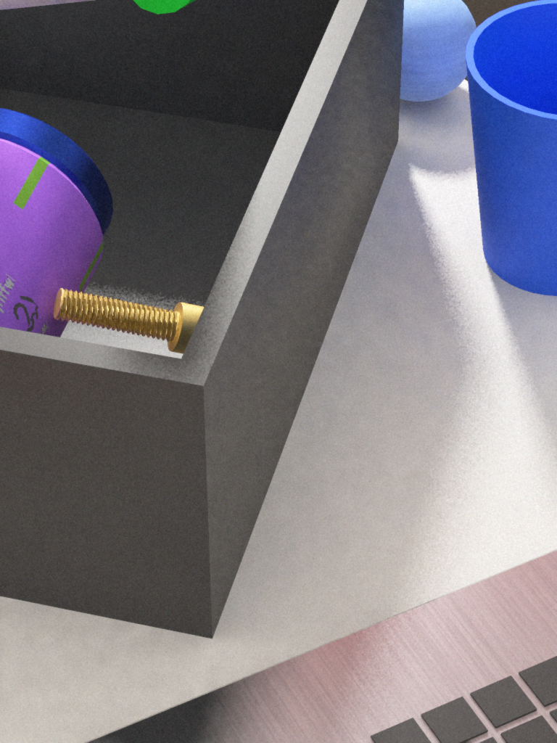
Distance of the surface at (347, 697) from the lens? 725 mm.
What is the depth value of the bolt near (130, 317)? 798 mm.
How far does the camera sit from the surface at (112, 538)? 739 mm.
